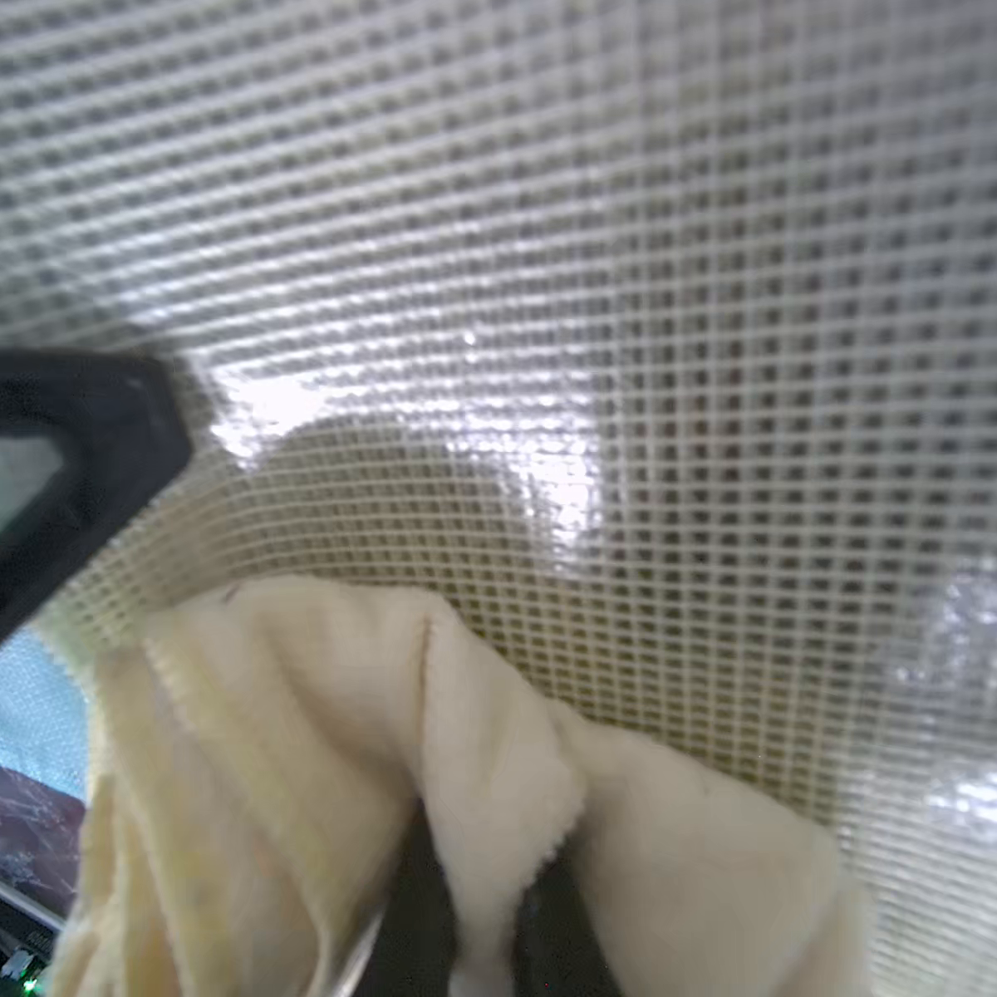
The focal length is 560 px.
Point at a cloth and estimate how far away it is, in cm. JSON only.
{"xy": [301, 704], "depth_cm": 8.4}
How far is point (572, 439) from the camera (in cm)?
6.9
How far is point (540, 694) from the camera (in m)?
0.09
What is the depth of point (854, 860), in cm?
8.7
